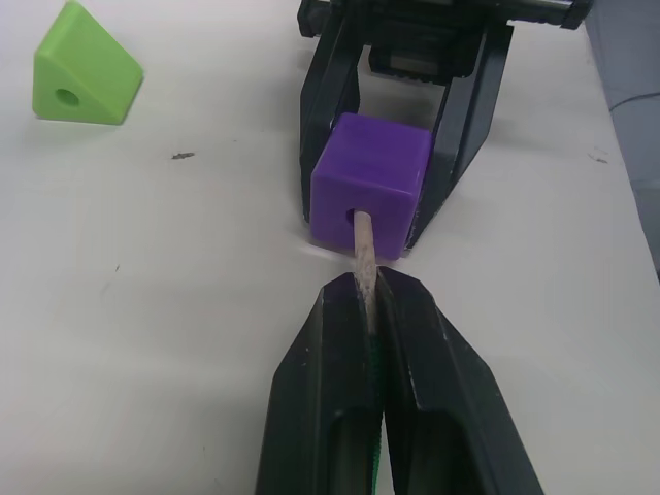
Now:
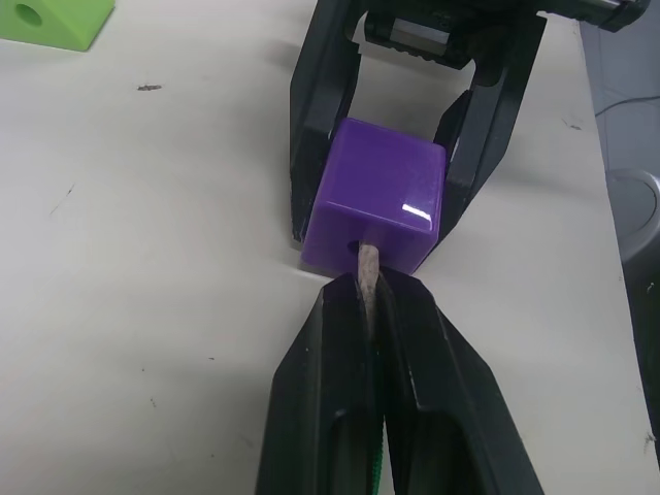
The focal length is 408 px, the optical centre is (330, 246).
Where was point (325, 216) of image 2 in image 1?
moved
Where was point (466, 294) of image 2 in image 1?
[512, 345]
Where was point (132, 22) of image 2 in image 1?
[160, 90]
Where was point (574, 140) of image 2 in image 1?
[602, 174]
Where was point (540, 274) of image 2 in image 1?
[584, 318]
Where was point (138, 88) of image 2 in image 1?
[173, 157]
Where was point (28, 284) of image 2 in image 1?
[88, 365]
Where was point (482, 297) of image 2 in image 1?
[528, 347]
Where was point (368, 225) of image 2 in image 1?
moved
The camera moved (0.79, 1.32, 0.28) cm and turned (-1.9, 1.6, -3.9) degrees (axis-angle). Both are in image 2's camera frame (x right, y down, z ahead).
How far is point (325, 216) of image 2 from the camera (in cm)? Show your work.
Same point in image 1: it moved, so can't triangulate
Depth by eye ≈ 9.1 cm
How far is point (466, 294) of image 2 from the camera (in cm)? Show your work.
Same point in image 1: (512, 345)
Lens distortion: small
With the camera's turn undone = (512, 345) rotated by (1.9, -1.6, 3.9) degrees = (491, 341)
Disparity in y = 341 − 294 = 47 px
Pixels from centre = 341 − 246 = 95 px
Depth = (focal length × move down − pixels from centre × move ahead) ÷ disparity = (408 × 1.32 − 95 × 0.28) ÷ 47 = (538.56 − 26.6) ÷ 47 = 511.96 ÷ 47 = 10.9 cm
